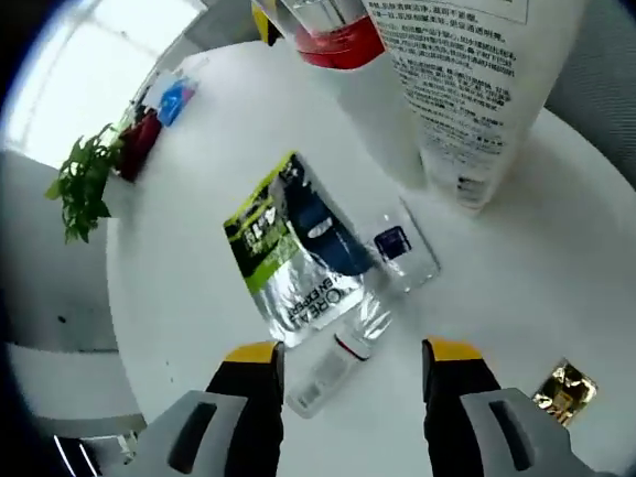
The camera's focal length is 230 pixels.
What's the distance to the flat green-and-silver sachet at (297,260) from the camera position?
The depth is 20.1 cm.
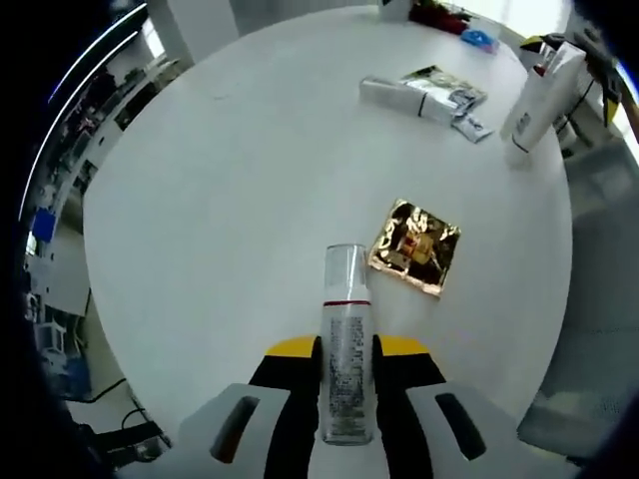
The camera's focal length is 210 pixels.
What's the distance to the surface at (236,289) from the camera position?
The depth is 16.0 cm.
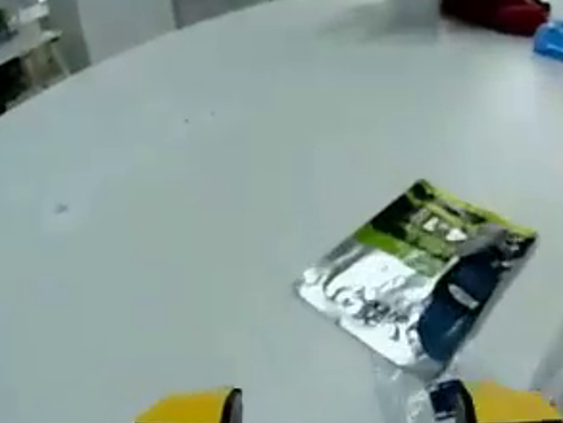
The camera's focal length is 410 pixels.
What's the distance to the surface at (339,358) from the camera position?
The depth is 22.9 cm.
